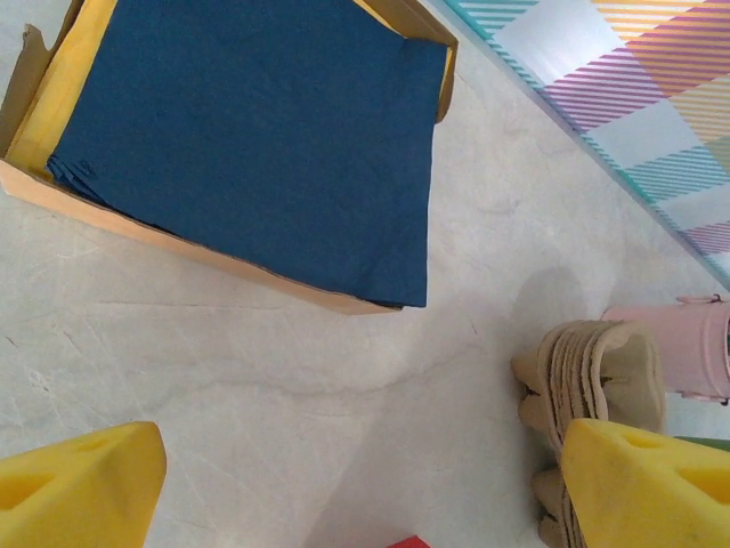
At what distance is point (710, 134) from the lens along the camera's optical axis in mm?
490

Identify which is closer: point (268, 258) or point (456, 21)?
point (268, 258)

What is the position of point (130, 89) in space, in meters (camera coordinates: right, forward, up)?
(-0.112, 0.218, 0.091)

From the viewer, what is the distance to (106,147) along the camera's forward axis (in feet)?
0.67

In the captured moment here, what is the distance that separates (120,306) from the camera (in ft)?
0.77

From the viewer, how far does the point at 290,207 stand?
0.827 ft

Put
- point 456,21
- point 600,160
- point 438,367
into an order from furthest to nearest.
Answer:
point 600,160 → point 456,21 → point 438,367

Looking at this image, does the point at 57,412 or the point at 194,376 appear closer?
the point at 57,412

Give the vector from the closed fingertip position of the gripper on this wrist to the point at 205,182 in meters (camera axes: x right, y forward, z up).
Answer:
(-0.079, 0.135, 0.083)

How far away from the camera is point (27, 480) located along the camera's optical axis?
7.0cm

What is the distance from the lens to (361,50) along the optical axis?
0.30 metres

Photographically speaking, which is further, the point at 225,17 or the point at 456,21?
the point at 456,21

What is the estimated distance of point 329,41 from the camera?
0.932 feet

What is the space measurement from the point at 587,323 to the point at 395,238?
0.19 metres

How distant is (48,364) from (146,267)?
66mm

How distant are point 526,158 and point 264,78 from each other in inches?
11.48

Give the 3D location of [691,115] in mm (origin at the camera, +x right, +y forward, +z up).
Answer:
(357, 474, 171)

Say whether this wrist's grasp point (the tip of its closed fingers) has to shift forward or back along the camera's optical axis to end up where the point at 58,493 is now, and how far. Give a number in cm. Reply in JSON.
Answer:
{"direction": "back", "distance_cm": 3.0}

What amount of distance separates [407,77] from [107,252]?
0.726 feet

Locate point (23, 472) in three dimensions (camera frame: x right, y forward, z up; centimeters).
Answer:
(-5.3, 7.0, -3.1)

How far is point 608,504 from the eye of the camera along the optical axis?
0.08 metres

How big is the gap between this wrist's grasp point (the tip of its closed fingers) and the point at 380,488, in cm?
24.7

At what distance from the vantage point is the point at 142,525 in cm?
8.5

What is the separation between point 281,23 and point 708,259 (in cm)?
76.3

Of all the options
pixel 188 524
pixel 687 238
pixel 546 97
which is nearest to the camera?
pixel 188 524

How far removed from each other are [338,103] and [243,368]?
174 millimetres

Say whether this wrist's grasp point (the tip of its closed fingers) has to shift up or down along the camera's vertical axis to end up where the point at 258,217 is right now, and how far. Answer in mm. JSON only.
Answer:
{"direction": "up", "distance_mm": 66}
